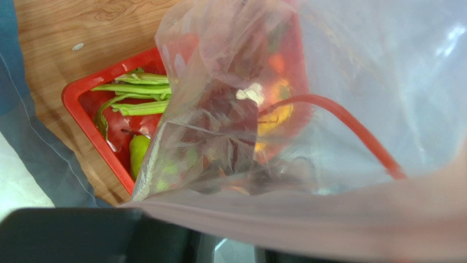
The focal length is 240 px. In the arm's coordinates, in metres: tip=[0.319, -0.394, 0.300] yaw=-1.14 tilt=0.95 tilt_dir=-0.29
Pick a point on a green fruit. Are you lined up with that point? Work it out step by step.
Green fruit: pixel (140, 141)
Going straight down, the gripper lands at: (109, 115)
Offset right in the image ~ 0.034 m
Offset up in the image ~ -0.041 m
Image right, in the arm's axes = (cos(yaw), sin(yaw)) = (cos(-1.14), sin(-1.14)) = (0.418, -0.909)
Image up, in the arm's axes = (-sin(yaw), cos(yaw)) = (0.909, 0.418)
Move = offset right * image right + offset up * image up = 0.034 * (0.418, -0.909) + (-0.041) * (0.909, 0.418) = (-0.023, -0.048) m
Target = tip + move = (0.319, -0.394) + (-0.023, -0.048) = (0.296, -0.442) m
Distance to move = sqrt((-0.023)**2 + (-0.048)**2) = 0.053 m
Lined up (within 0.02 m)? 0.053 >= 0.02, so no
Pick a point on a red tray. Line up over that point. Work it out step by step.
Red tray: pixel (80, 110)
Going straight down, the gripper lands at: (109, 115)
Offset right in the image ~ -0.048 m
Offset up in the image ~ 0.019 m
Image right, in the arm's axes = (cos(yaw), sin(yaw)) = (cos(-1.14), sin(-1.14)) = (0.418, -0.909)
Image up, in the arm's axes = (-sin(yaw), cos(yaw)) = (0.909, 0.418)
Move = offset right * image right + offset up * image up = -0.048 * (0.418, -0.909) + 0.019 * (0.909, 0.418) = (-0.003, 0.052) m
Target = tip + move = (0.319, -0.394) + (-0.003, 0.052) = (0.316, -0.342) m
Distance to move = sqrt((-0.003)**2 + 0.052**2) = 0.052 m
Lined up already (within 0.02 m)? 0.052 >= 0.02, so no
